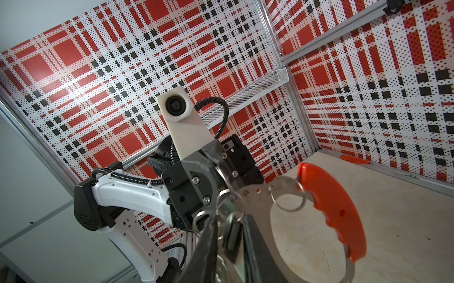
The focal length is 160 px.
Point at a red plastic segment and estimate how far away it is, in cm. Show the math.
Location: (328, 197)
Edge pixels: (306, 163), (365, 252)
Apparent span = √((365 - 306)² + (252 - 163)²) = 107 px
Real span ≈ 10.9 cm
Distance from the camera = focal length × real span / apparent span = 160 × 10.9 / 107 = 16.3 cm
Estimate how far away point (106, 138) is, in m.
0.66
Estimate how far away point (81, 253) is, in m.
0.73
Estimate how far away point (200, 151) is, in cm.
17.6
